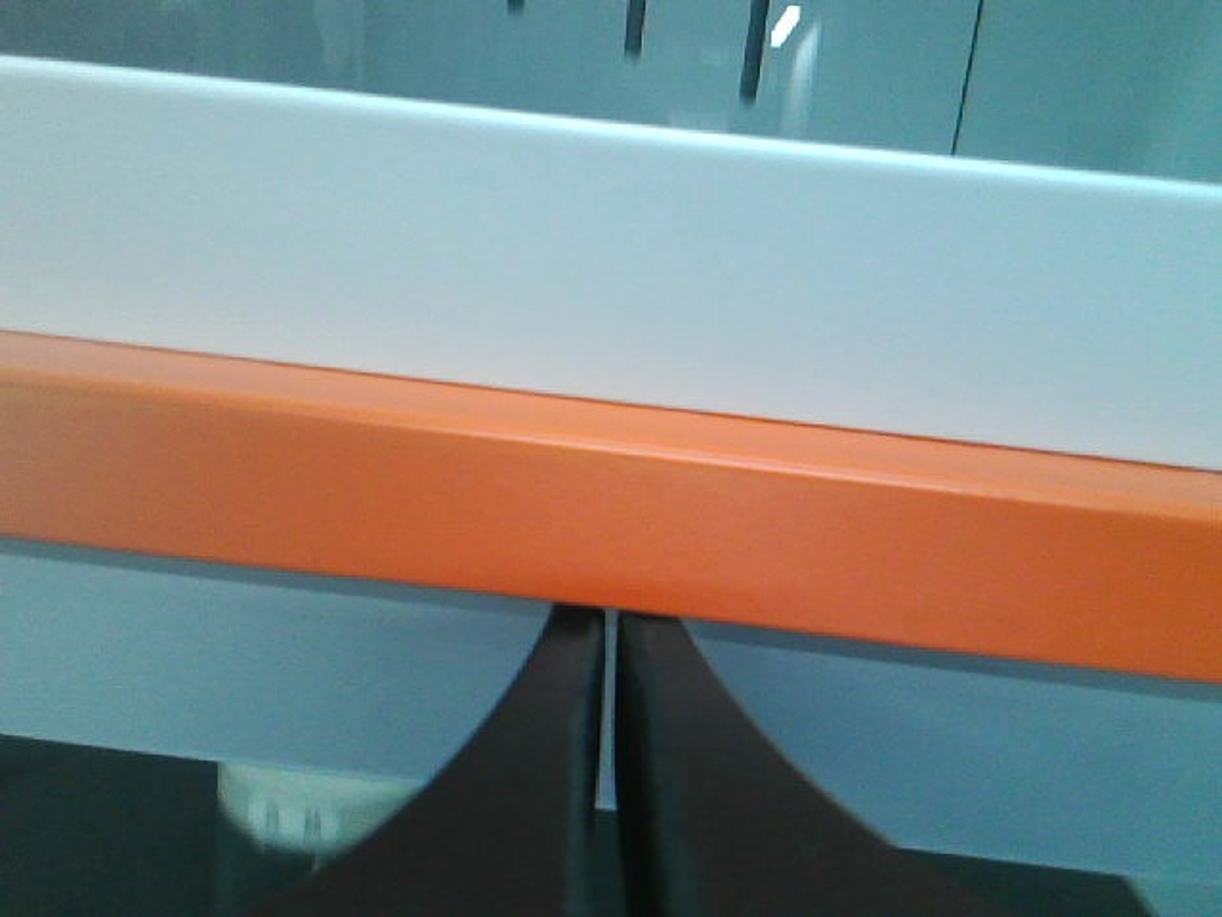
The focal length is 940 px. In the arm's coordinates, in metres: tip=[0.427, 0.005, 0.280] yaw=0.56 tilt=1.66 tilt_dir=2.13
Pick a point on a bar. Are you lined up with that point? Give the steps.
Bar: at (611, 505)
Where the gripper would land if lowered straight down: (615, 663)
Gap right in the image ≈ -0.003 m
Gap up in the image ≈ -0.004 m
Image right, in the arm's axes = (cos(yaw), sin(yaw)) = (cos(0.56), sin(0.56)) = (0.847, 0.531)
Image up, in the arm's axes = (-sin(yaw), cos(yaw)) = (-0.531, 0.847)
Move = gap right × image right + gap up × image up = -0.003 × (0.847, 0.531) + (-0.004) × (-0.531, 0.847) = (0.000, -0.005) m
Target = tip + move = (0.427, 0.005) + (0.000, -0.005) = (0.427, 0.000) m
Distance to move = √(0.000² + (-0.005)²) = 0.005 m
Lined up (within 0.02 m)? 0.005 < 0.02, so yes
